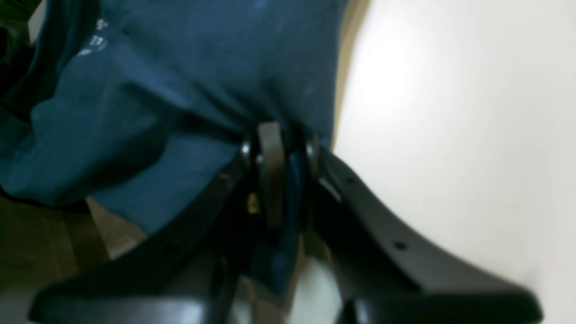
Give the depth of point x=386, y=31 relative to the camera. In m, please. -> Around 0.120 meters.
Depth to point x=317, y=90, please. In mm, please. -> Around 117 millimeters.
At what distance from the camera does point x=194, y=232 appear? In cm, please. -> Around 6.1 centimeters.
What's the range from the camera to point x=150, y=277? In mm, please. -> Around 48 millimeters.
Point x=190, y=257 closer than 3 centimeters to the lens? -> No.
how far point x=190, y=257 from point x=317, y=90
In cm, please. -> Around 9.0 centimeters.
